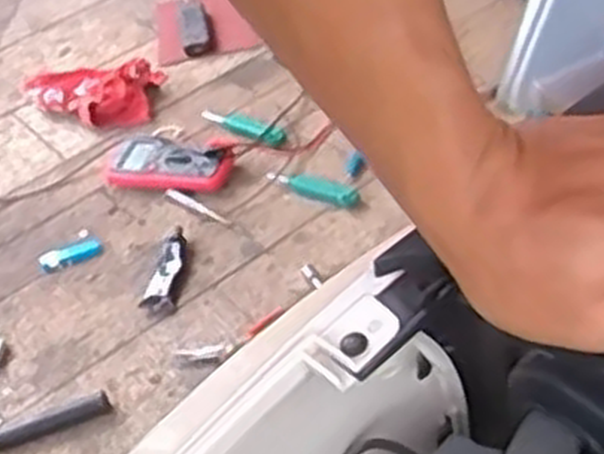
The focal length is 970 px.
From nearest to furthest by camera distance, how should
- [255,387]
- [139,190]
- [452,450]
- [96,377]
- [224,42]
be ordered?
[255,387] → [452,450] → [96,377] → [139,190] → [224,42]

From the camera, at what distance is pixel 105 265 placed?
137.7 cm

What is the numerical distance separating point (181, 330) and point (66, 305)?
17.3 cm

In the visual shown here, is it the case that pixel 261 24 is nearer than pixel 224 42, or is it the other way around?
pixel 261 24

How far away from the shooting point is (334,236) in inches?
52.64

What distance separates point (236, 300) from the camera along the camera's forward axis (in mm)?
1291

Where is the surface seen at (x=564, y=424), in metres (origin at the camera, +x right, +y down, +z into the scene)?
(0.102, 0.077, 0.366)

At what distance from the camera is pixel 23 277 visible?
1.388m

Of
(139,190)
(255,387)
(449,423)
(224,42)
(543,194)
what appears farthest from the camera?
(224,42)

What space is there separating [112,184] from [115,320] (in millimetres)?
290

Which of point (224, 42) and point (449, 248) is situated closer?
point (449, 248)

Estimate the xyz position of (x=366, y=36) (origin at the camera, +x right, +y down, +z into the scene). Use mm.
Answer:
(19, -54, 281)

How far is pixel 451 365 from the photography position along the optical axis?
428 mm

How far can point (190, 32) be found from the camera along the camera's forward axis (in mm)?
1740

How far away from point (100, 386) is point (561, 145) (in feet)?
3.254

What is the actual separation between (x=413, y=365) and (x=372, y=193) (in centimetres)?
96.0

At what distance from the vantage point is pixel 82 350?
49.68 inches

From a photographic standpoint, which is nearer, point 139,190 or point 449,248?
point 449,248

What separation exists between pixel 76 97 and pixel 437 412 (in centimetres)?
124.2

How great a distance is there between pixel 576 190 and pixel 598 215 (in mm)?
12

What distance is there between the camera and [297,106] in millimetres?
1561

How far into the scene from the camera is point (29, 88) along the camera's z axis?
5.484 feet

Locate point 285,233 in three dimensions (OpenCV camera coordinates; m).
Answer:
(-0.019, 0.010, 1.357)
